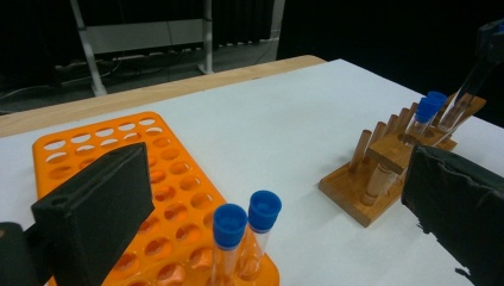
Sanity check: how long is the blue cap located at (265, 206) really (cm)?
About 2.1 centimeters.

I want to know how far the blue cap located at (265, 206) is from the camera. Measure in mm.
About 131 millimeters.

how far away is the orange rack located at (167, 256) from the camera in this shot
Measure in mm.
About 177 millimeters.

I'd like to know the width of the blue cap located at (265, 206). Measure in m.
About 0.014 meters.

